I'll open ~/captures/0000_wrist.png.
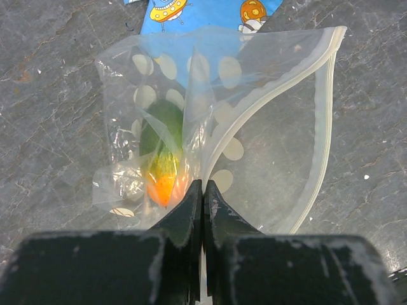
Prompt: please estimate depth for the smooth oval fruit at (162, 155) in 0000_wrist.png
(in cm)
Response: 31.3

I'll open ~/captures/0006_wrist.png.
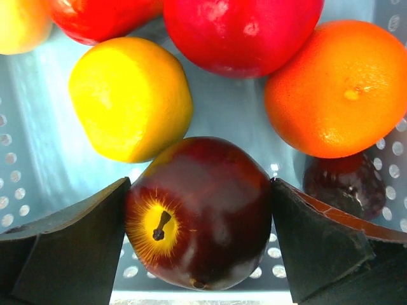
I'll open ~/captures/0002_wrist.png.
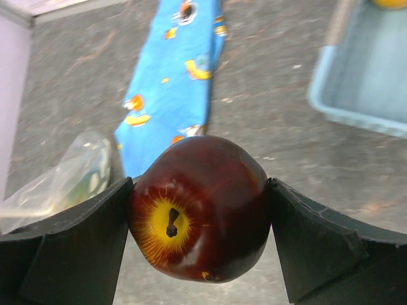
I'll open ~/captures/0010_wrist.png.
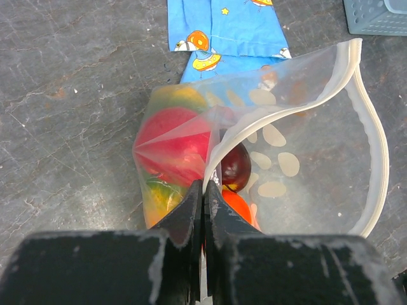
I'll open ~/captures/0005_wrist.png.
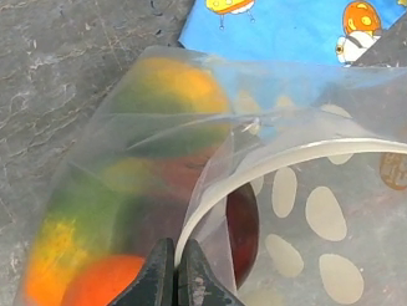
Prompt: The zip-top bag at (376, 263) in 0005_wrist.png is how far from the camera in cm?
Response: 38.8

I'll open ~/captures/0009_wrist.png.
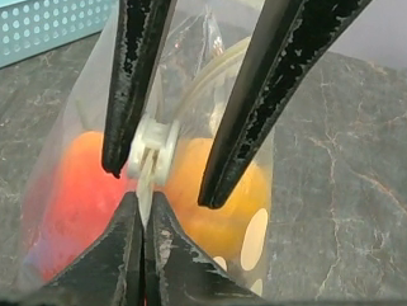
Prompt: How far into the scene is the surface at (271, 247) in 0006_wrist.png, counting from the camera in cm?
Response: 16.3

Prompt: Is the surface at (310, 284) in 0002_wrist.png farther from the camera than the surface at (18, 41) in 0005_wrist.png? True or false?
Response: False

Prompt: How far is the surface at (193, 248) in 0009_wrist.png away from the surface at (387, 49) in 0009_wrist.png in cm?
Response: 73.9

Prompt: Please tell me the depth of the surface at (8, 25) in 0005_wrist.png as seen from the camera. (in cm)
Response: 34.4

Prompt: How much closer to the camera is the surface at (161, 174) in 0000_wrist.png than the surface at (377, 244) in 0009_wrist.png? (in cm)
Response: 13.6

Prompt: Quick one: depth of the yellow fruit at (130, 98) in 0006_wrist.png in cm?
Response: 13.0

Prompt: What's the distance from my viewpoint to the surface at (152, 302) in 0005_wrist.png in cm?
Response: 9.3

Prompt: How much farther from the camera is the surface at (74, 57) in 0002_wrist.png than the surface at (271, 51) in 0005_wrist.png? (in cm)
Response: 20.5

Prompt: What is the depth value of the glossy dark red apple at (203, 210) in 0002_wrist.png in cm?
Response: 10.6

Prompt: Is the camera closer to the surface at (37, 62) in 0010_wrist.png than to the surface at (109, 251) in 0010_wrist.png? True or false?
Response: False

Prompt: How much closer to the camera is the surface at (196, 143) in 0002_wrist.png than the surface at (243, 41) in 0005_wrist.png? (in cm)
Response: 24.9

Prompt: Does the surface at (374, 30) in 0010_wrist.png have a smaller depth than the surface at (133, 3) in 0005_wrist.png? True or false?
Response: False

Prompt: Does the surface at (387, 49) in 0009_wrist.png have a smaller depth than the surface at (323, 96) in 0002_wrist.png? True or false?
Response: False

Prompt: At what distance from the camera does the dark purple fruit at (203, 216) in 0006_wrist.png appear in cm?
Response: 10.1

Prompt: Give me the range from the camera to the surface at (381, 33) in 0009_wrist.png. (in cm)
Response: 75.5

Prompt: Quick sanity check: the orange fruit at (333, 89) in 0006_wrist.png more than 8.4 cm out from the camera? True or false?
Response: True

